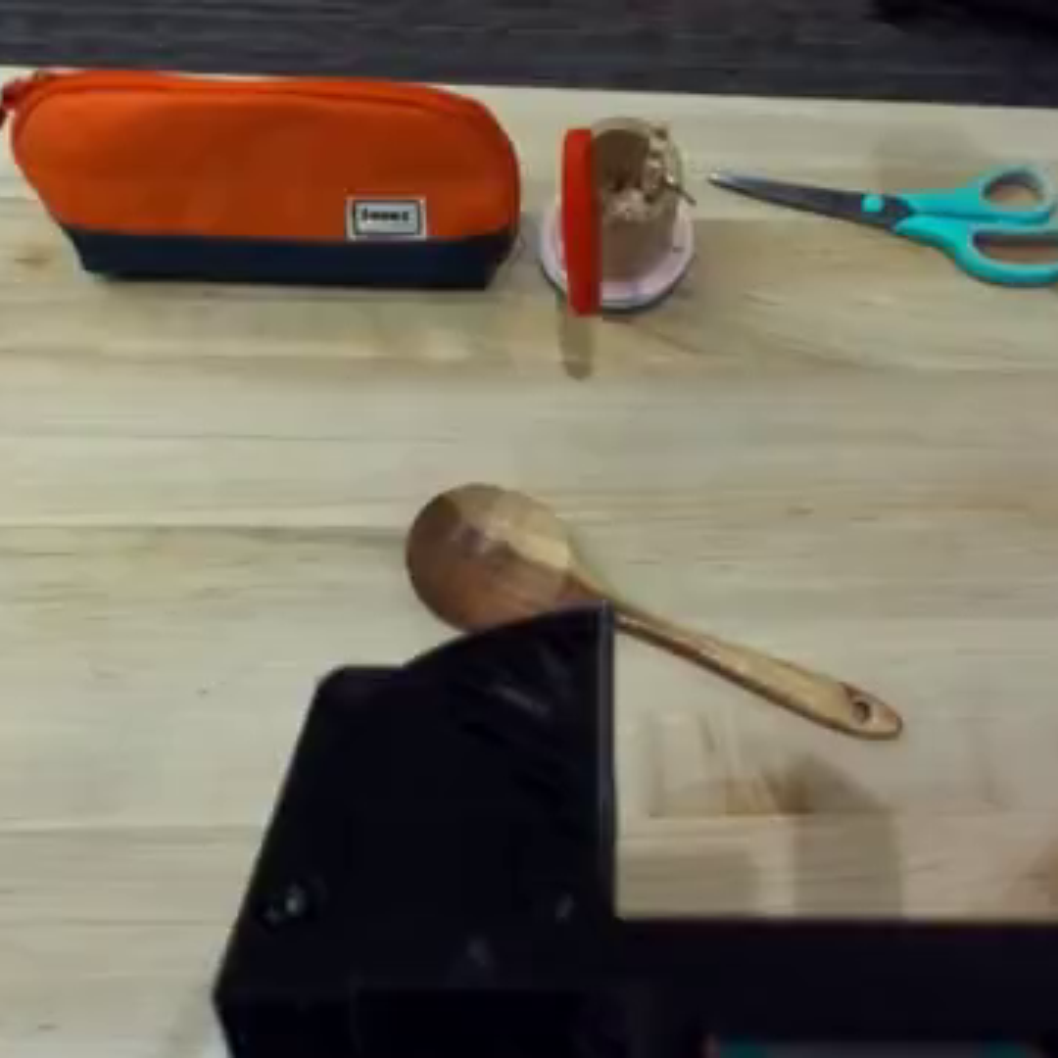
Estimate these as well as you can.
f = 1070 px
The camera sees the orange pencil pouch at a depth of 50.0 centimetres.
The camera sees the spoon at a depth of 49.8 centimetres.
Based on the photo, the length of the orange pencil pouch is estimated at 23.2 centimetres.
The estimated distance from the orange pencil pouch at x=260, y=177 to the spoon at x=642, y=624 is 27.4 centimetres.
